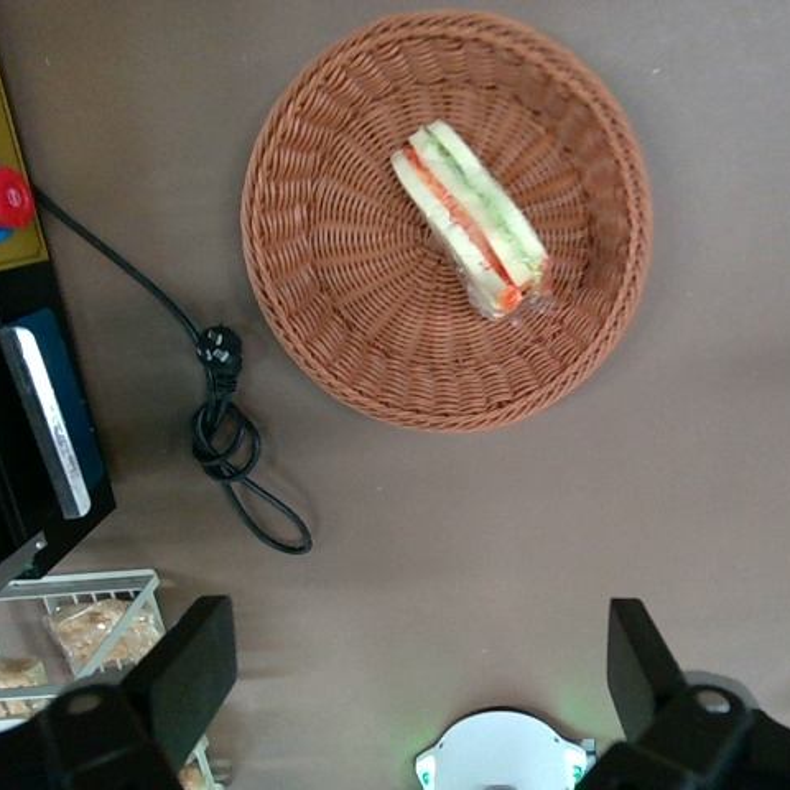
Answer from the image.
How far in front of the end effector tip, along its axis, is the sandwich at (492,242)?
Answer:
Roughly 0.260m
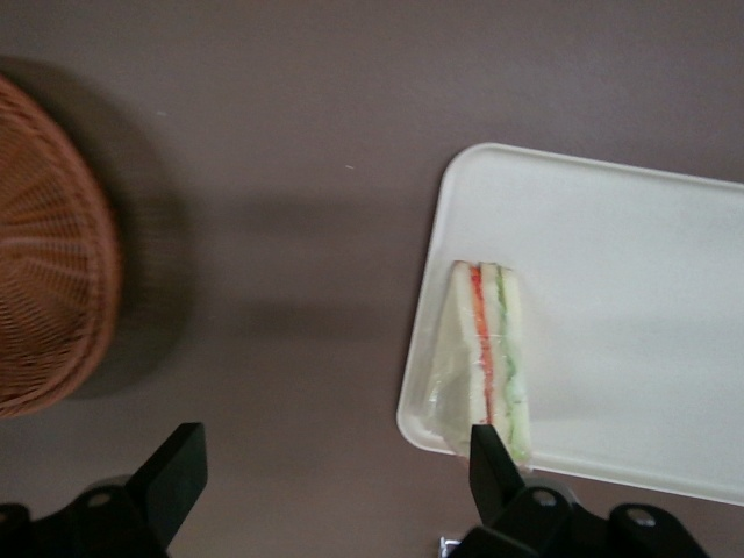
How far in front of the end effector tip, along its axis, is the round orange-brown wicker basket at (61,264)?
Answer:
Roughly 0.218m
